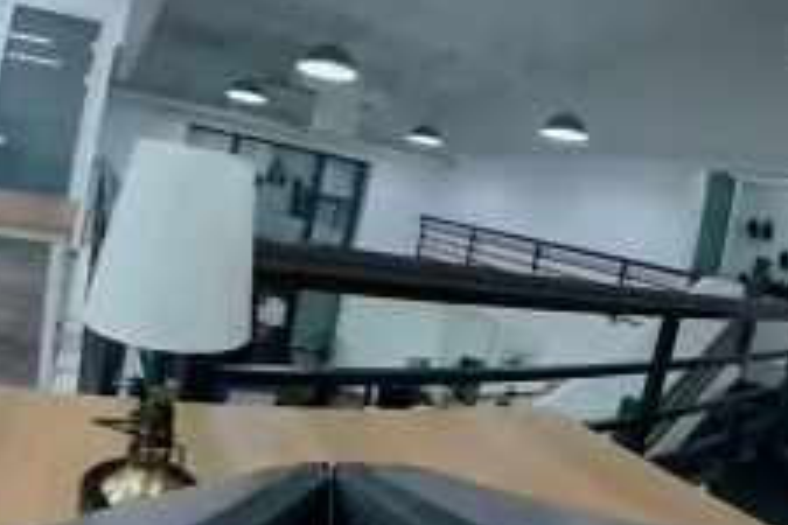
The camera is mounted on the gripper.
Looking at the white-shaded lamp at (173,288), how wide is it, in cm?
The breadth of the white-shaded lamp at (173,288) is about 12.3 cm.
